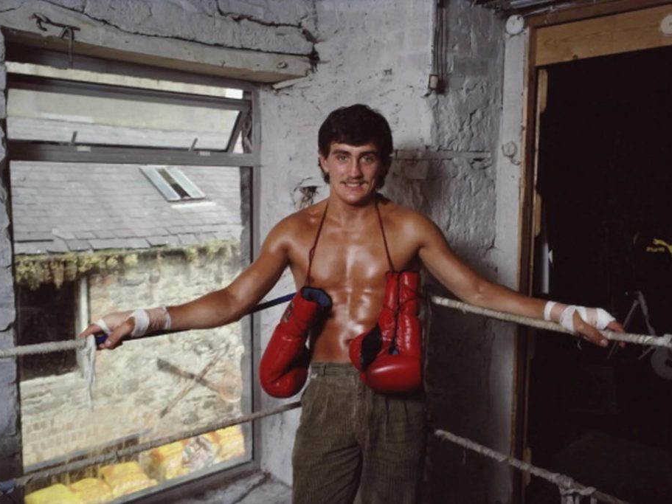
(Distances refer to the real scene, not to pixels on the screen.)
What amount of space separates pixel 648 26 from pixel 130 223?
3.21 m

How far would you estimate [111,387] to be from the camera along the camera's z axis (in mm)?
4242

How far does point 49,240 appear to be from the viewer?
3.49 metres

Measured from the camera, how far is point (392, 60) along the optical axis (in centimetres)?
313

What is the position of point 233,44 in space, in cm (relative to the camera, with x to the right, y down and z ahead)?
(-56, -114, 322)

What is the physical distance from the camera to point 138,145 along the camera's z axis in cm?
333

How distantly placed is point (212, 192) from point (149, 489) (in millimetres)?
1930

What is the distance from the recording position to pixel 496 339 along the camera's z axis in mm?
3436

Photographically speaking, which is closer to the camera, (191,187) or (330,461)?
(330,461)

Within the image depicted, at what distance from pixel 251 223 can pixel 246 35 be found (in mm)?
1236

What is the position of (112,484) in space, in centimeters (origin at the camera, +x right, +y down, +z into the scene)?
(-137, 143, 361)

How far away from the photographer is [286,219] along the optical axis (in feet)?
8.38

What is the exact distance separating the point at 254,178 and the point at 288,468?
1.94 meters

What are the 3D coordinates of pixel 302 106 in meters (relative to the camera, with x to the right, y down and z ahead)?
(-0.21, -0.89, 3.59)

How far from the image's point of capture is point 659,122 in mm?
6953

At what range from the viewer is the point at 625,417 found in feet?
17.7

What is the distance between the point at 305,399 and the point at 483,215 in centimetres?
156

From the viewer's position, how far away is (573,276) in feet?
21.1

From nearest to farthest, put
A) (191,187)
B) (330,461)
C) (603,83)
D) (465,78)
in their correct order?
(330,461)
(465,78)
(191,187)
(603,83)

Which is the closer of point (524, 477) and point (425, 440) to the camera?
point (425, 440)

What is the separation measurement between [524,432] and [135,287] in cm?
273

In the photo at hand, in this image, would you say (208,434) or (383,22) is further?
(208,434)

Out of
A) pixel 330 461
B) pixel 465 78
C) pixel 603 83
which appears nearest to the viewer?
pixel 330 461
